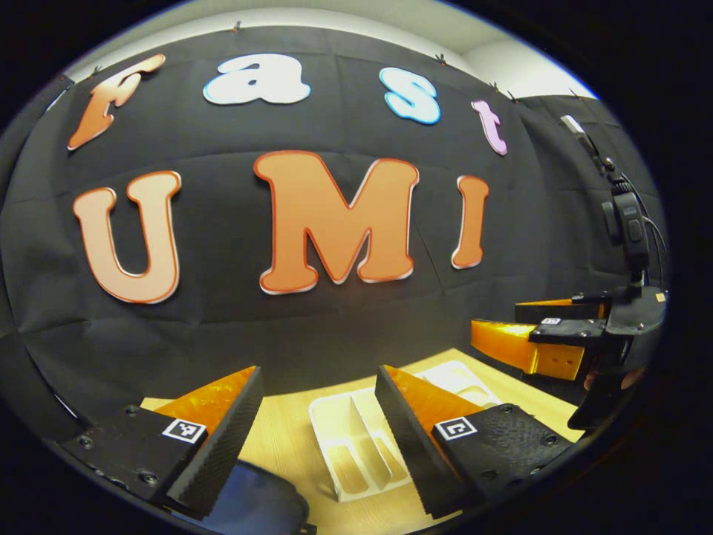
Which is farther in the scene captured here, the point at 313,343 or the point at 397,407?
the point at 313,343

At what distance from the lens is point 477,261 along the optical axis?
70.0 centimetres

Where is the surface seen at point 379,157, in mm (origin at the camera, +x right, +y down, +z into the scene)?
(63, -287, 500)

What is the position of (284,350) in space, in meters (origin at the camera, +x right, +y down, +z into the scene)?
(-0.170, 0.233, 0.532)

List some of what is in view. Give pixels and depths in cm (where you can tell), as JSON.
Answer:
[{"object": "bag", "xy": [255, 505]}, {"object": "table", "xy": [284, 446], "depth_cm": 39.2}]

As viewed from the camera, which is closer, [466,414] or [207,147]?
[466,414]

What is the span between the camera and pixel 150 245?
34.4cm

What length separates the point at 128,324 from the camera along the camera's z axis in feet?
1.182

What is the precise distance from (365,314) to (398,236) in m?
0.231

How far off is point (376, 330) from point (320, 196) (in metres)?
0.403

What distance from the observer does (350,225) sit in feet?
1.647

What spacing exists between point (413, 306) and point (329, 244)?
31.0 centimetres

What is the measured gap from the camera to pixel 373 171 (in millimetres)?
497

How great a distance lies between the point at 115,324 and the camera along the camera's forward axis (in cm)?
34.3

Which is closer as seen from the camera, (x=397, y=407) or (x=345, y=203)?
(x=397, y=407)

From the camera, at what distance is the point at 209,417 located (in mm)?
67

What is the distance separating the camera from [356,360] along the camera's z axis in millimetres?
629

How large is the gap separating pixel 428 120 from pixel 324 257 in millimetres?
537
